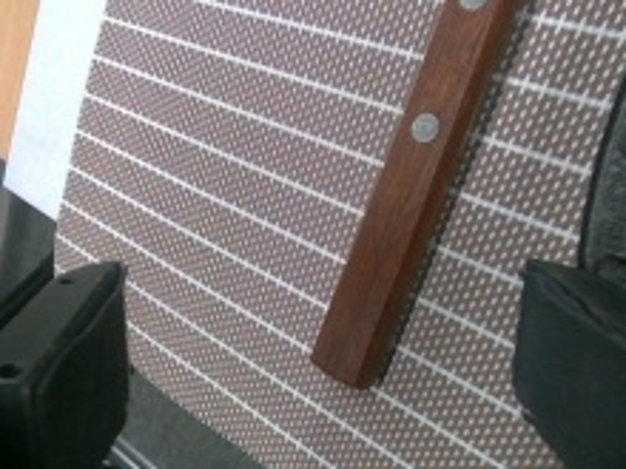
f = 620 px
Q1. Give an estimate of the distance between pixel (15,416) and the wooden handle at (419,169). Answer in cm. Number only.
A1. 9.5

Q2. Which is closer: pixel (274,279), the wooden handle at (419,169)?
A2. wooden handle at (419,169)

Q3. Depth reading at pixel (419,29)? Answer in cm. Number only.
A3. 14.6

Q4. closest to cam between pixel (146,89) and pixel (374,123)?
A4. pixel (374,123)

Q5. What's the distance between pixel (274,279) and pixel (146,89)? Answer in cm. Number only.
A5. 7.6

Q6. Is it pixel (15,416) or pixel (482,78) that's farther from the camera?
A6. pixel (482,78)

